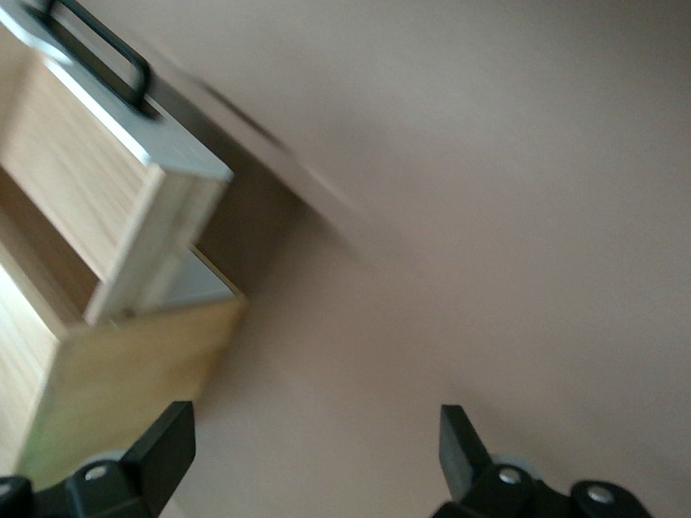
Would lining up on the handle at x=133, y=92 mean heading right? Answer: nope
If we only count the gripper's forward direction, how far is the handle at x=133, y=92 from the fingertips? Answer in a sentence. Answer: Ignoring sideways offset, the handle at x=133, y=92 is ahead of the fingertips along the gripper's axis by 8.6 in.
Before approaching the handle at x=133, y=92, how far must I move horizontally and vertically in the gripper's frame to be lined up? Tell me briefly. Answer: Move the gripper 6.8 in left and 7.2 in up.
